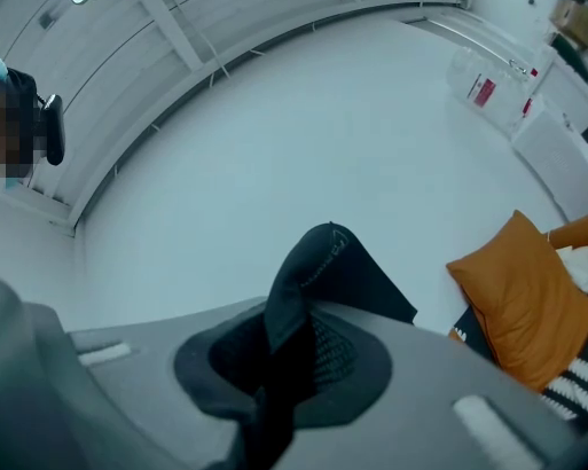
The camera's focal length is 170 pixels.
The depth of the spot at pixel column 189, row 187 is 0.82 m.
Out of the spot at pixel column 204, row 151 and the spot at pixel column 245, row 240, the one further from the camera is the spot at pixel column 204, row 151.
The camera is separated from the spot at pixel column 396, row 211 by 0.59 m.
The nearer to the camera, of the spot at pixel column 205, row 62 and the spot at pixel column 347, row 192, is the spot at pixel column 347, row 192.
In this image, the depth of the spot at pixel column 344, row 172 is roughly 0.66 m.
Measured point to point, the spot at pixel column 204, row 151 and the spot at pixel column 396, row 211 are 1.03 m apart.
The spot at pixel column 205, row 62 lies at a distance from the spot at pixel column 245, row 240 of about 1.42 m.
